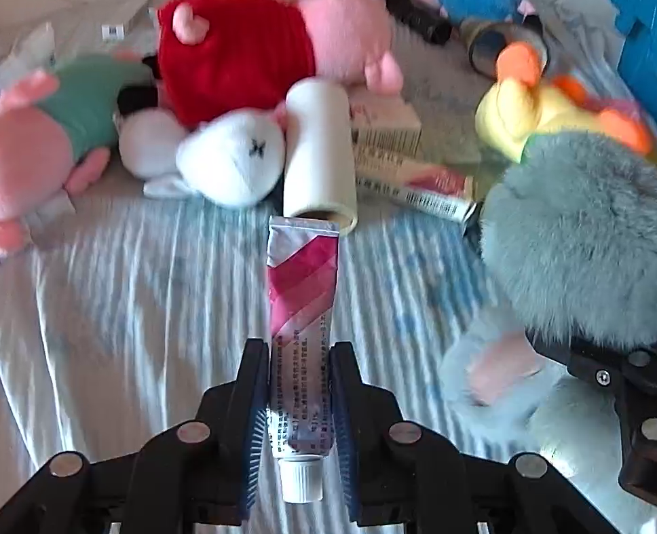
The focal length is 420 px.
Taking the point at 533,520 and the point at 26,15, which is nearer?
the point at 533,520

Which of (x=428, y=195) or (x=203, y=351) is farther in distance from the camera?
(x=428, y=195)

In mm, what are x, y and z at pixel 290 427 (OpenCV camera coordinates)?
(-10, 47, 115)

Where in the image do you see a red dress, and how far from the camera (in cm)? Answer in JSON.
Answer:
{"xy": [269, 39], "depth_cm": 25.5}

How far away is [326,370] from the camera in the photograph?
4.75 inches

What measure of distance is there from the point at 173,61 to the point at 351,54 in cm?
12.9

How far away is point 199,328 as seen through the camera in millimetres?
231

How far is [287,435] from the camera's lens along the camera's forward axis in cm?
11.4

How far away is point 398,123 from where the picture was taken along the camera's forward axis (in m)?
0.303

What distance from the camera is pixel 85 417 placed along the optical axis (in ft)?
0.629

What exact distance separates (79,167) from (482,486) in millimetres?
313

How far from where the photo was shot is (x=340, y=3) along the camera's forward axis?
0.259 meters

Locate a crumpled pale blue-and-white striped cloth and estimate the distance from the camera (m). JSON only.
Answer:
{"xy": [91, 331], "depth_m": 0.221}

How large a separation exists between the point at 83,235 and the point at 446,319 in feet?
0.821

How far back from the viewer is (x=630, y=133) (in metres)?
0.210

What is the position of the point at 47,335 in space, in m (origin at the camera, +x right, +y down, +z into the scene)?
(-0.171, 0.045, 0.212)

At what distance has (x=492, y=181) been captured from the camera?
1.050 feet

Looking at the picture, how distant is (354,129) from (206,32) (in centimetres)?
12.7
